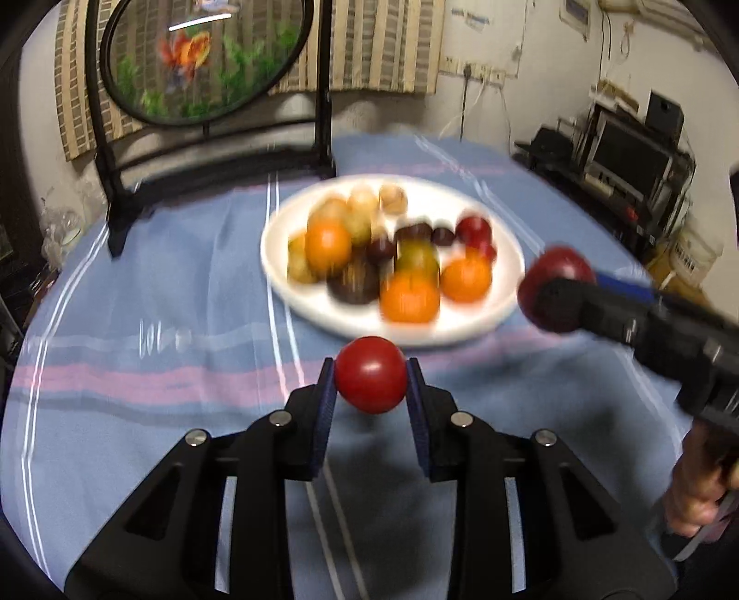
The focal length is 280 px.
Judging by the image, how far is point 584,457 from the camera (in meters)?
0.140

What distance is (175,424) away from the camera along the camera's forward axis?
0.490 feet

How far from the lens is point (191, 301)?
225mm

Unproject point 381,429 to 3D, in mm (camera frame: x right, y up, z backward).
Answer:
(8, -88, -168)

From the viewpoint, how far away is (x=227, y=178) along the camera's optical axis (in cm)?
35.8

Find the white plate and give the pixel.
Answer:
[296,296]

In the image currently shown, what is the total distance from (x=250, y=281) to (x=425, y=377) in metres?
0.172

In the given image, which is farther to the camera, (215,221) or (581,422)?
(215,221)

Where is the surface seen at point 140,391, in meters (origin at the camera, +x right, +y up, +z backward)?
(-0.181, -0.078, -0.159)

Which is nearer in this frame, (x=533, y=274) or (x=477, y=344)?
(x=533, y=274)

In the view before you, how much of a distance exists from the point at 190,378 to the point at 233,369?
0.036 metres

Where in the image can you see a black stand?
[203,60]

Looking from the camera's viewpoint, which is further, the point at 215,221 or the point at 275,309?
the point at 215,221

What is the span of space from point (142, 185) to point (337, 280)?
1.188 ft

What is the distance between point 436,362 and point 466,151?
0.499 m

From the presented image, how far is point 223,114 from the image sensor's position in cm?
29.3

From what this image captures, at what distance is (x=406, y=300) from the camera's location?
196 mm

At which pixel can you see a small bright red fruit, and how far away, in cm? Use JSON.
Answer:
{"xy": [371, 375], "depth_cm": 10.4}

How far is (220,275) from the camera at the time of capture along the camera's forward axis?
0.245 m

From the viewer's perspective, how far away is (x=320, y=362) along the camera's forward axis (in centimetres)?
19.8
